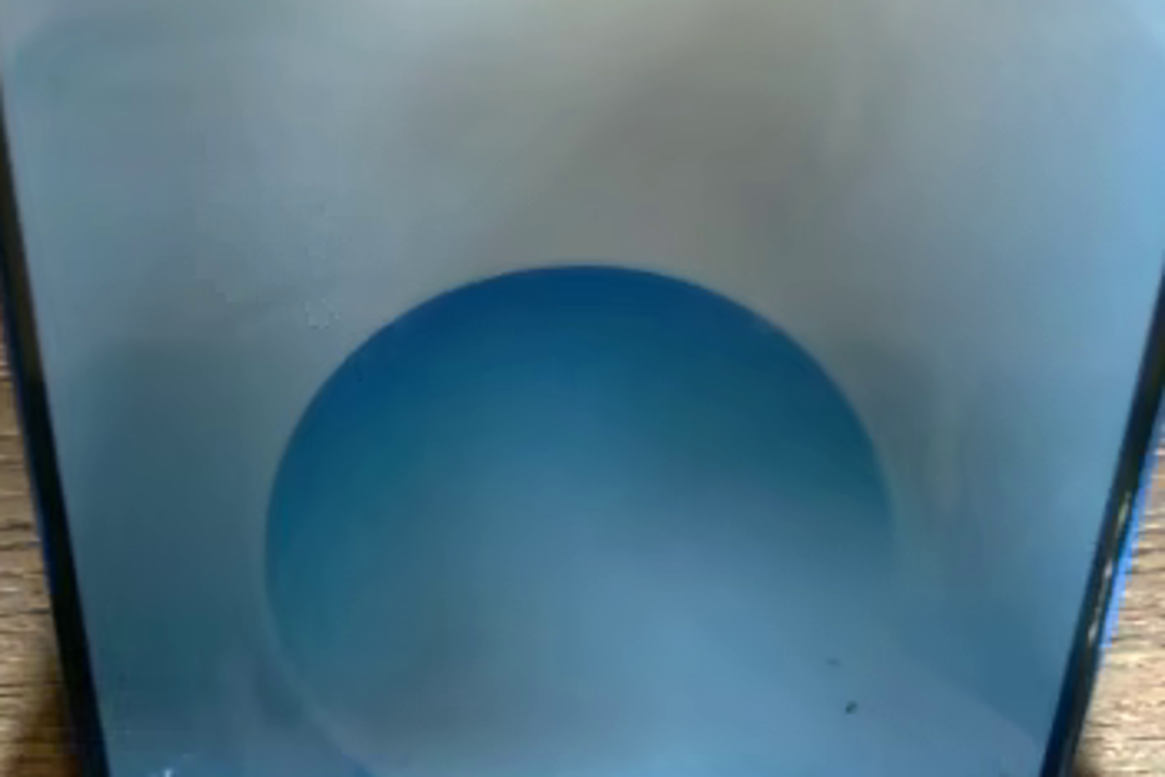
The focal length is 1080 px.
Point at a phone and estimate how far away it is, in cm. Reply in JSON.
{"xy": [602, 240], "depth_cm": 7.2}
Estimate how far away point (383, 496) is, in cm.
7.8
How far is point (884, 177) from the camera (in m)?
0.071
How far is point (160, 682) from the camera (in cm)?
8.5
